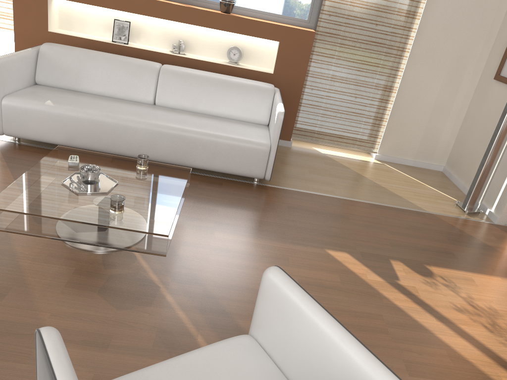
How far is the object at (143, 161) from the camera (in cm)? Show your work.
Opposite edges: (142, 154), (142, 169)
Actual size ~ 10.0 cm
Apparent size = 169 - 154 = 15 px
Focal length ~ 440 px
Depth = focal length * actual size / apparent size = 440 * 10.0 / 15 = 293.3 cm
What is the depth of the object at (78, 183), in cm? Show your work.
Opposite edges: (73, 174), (87, 191)
Actual size ~ 12.5 cm
Apparent size = sqrt((87 - 73)**2 + (191 - 174)**2) = 22 px
Depth = focal length * actual size / apparent size = 440 * 12.5 / 22 = 250.0 cm
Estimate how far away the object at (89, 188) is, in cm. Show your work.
Opposite edges: (61, 183), (118, 183)
Actual size ~ 32.5 cm
Apparent size = 118 - 61 = 57 px
Depth = focal length * actual size / apparent size = 440 * 32.5 / 57 = 250.9 cm
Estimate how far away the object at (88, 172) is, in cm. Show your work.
Opposite edges: (79, 172), (100, 172)
Actual size ~ 12.0 cm
Apparent size = 100 - 79 = 21 px
Depth = focal length * actual size / apparent size = 440 * 12.0 / 21 = 251.4 cm
